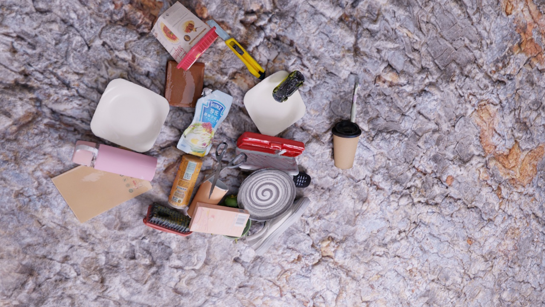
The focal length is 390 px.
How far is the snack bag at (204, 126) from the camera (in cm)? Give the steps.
Edges: (220, 90), (190, 154)
True size across the line of sight ≈ 19.2 cm
Size in the image = sqrt((220 - 190)^2 + (154 - 90)^2) = 71 px
Distance from the camera = focal length * true size / size in the image = 390 * 19.2 / 71 = 105.5 cm
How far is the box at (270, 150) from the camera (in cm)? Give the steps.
Edges: (236, 142), (302, 152)
True size across the line of sight ≈ 19.6 cm
Size in the image = sqrt((302 - 236)^2 + (152 - 142)^2) = 67 px
Distance from the camera = focal length * true size / size in the image = 390 * 19.6 / 67 = 114.1 cm
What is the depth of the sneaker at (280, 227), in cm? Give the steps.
Edges: (251, 248), (308, 197)
True size across the line of sight ≈ 23.9 cm
Size in the image = sqrt((308 - 251)^2 + (248 - 197)^2) = 76 px
Distance from the camera = focal length * true size / size in the image = 390 * 23.9 / 76 = 122.6 cm
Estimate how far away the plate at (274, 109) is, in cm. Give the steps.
Edges: (248, 113), (304, 77)
True size across the line of sight ≈ 19.4 cm
Size in the image = sqrt((304 - 248)^2 + (113 - 77)^2) = 67 px
Distance from the camera = focal length * true size / size in the image = 390 * 19.4 / 67 = 112.9 cm
